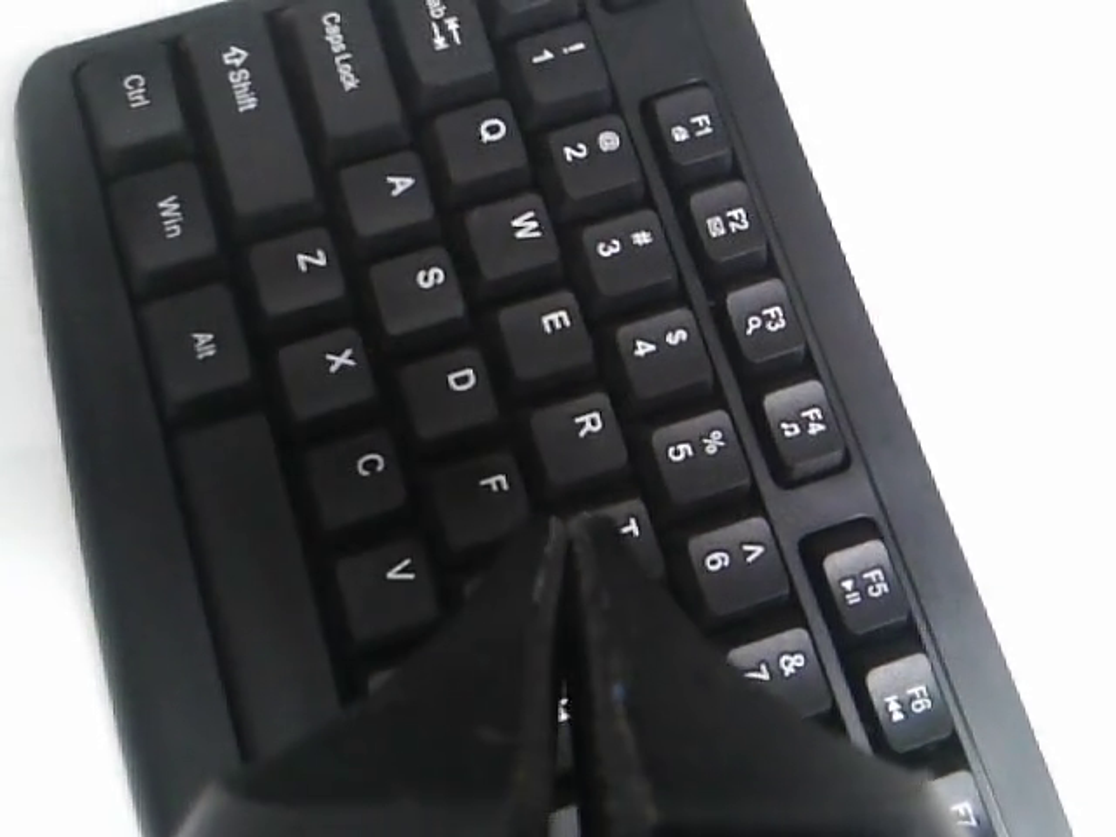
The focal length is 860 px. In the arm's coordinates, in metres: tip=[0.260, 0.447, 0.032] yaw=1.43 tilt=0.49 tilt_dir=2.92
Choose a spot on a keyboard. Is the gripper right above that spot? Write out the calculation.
Keyboard: pixel (408, 278)
Where the gripper would land: (556, 603)
Error right in the picture ≈ -0.027 m
Error up in the picture ≈ 0.056 m
Picture right, in the arm's axes = (cos(yaw), sin(yaw)) = (cos(1.43), sin(1.43)) = (0.140, 0.990)
Picture up, in the arm's axes = (-sin(yaw), cos(yaw)) = (-0.990, 0.140)
Move = error right × picture right + error up × picture up = -0.027 × (0.140, 0.990) + 0.056 × (-0.990, 0.140) = (-0.059, -0.019) m
New position = tip + move = (0.260, 0.447) + (-0.059, -0.019) = (0.201, 0.428) m
Length of the move = √((-0.059)² + (-0.019)²) = 0.062 m
Lined up (within 0.02 m)? 0.062 ≥ 0.02, so no
